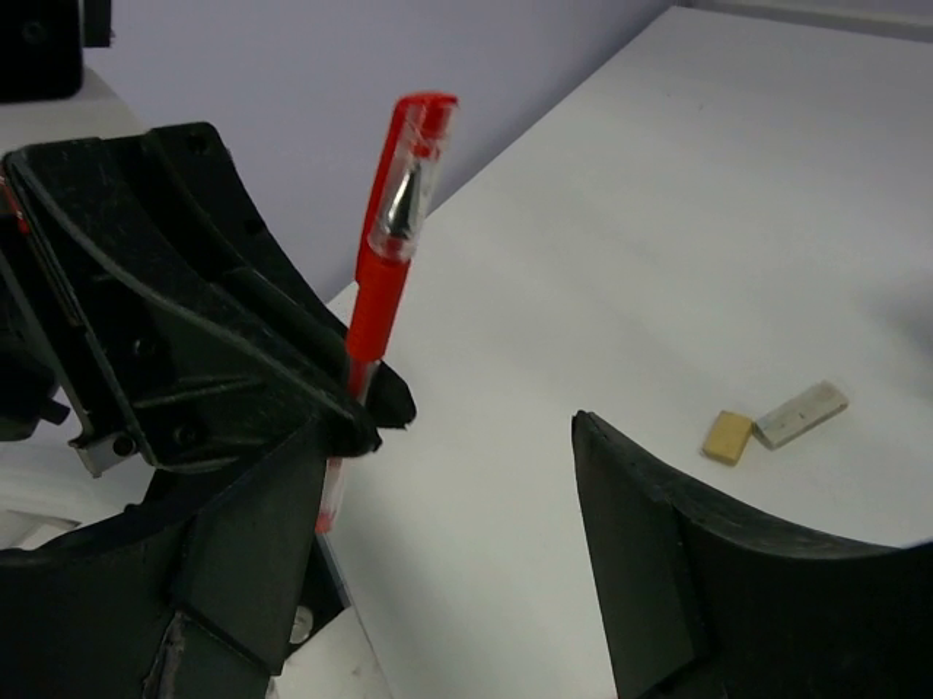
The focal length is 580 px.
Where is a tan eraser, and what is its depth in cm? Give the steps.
Location: (731, 433)
Opposite edges: (717, 459), (739, 415)
Span in pixels = sqrt((739 - 717)^2 + (459 - 415)^2) = 49 px
True span ≈ 3.4 cm
Depth = focal length * true span / span in pixels = 580 * 3.4 / 49 = 40.2 cm
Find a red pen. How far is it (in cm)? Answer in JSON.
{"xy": [419, 130], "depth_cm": 11.2}
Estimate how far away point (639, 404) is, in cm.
44.2
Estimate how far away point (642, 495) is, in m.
0.093
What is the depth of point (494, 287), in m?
0.588
